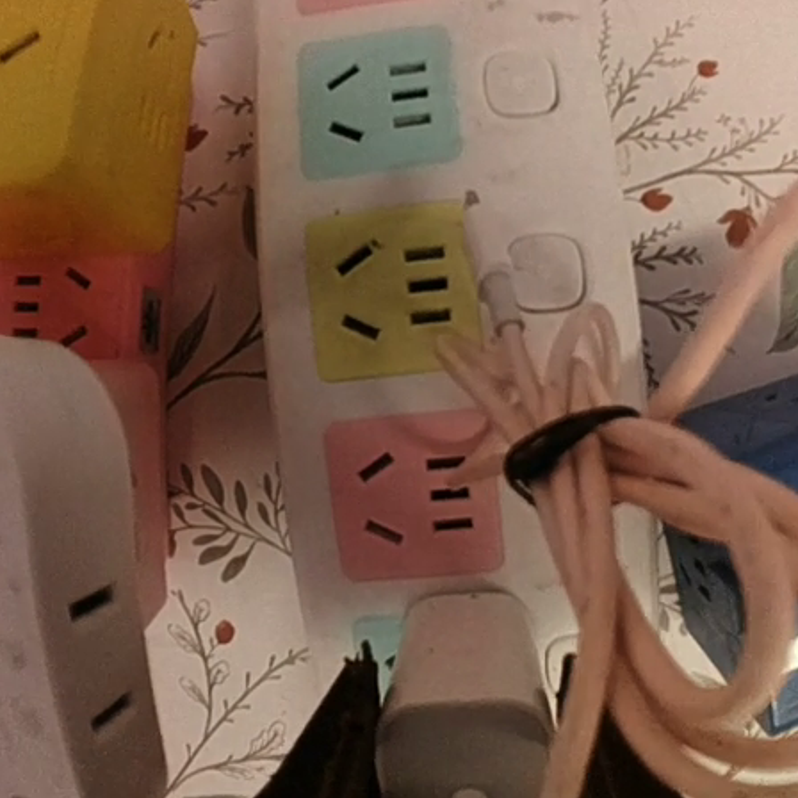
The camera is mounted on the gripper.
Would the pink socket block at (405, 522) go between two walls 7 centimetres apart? yes
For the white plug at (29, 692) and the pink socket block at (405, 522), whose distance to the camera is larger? the pink socket block
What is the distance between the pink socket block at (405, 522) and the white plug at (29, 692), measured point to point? 84 millimetres
